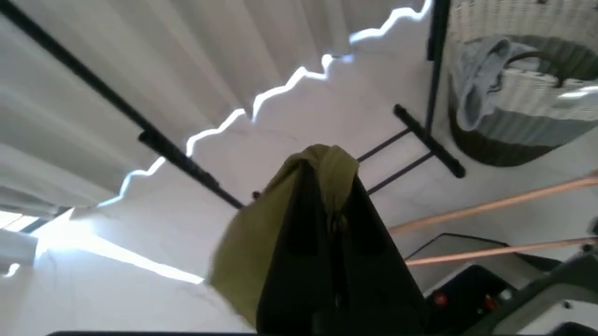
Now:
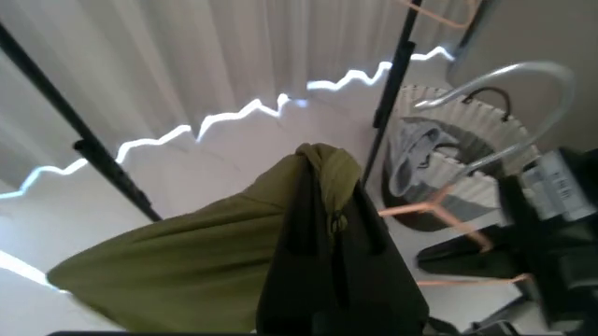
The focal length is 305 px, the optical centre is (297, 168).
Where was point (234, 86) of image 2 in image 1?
[276, 59]
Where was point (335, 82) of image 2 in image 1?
[379, 27]
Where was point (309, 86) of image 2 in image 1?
[352, 39]
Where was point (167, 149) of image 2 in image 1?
[227, 135]
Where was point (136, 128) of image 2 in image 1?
[197, 122]
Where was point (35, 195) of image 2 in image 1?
[133, 197]
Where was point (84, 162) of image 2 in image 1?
[162, 161]
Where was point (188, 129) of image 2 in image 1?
[242, 112]
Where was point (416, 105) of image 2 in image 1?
[476, 23]
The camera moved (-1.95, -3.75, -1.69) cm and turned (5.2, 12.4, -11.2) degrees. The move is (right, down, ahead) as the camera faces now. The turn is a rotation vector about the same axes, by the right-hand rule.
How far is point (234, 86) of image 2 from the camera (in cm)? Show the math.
Match in image 1: (276, 59)
Lens distortion: small
Corrected for the turn = (276, 59) rotated by (-5.2, -12.4, 11.2) degrees = (229, 78)
Disparity in y = 78 - 86 = -8 px, too small to triangulate
Depth by eye ~ 141.9 cm
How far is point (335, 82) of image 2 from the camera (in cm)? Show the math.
Match in image 1: (379, 27)
Lens distortion: small
Corrected for the turn = (379, 27) rotated by (-5.2, -12.4, 11.2) degrees = (331, 75)
Disparity in y = 75 - 82 = -7 px, too small to triangulate
Depth by eye ~ 168.7 cm
